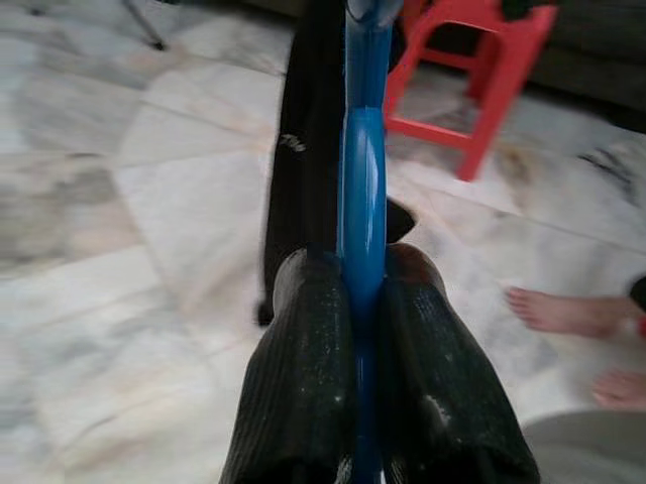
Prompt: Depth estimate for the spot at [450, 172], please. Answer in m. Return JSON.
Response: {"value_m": 1.122}

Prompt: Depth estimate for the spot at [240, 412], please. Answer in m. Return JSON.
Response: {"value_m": 0.060}

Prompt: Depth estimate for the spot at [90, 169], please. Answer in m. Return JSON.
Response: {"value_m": 0.957}

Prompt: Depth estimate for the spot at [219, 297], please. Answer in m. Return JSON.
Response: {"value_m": 0.849}

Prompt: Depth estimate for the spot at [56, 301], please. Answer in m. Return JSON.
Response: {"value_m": 0.815}

